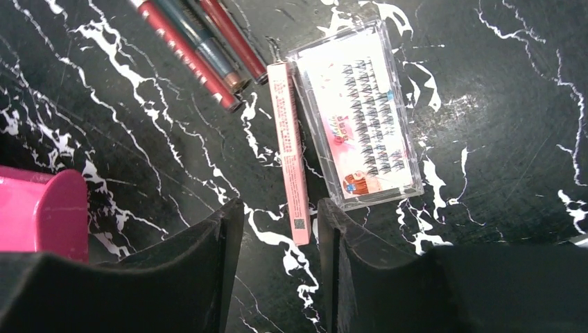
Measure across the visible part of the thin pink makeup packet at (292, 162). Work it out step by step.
True span ≈ 12.8 cm
Edge pixels: (277, 63), (305, 244)
Apparent span = √((305 - 277)² + (244 - 63)²) = 183 px
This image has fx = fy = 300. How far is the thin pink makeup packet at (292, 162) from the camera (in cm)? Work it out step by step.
Distance from the camera = focal length × true span / apparent span = 300 × 12.8 / 183 = 21.0 cm
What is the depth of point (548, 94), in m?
0.186
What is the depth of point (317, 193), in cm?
23.3
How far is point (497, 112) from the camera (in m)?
0.194
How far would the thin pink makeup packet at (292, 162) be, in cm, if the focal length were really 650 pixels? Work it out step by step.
Distance from the camera = focal length × true span / apparent span = 650 × 12.8 / 183 = 45.5 cm
